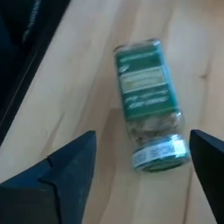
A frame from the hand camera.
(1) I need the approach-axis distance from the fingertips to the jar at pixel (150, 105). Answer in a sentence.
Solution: The along-axis distance from the fingertips to the jar at pixel (150, 105) works out to 54 mm.
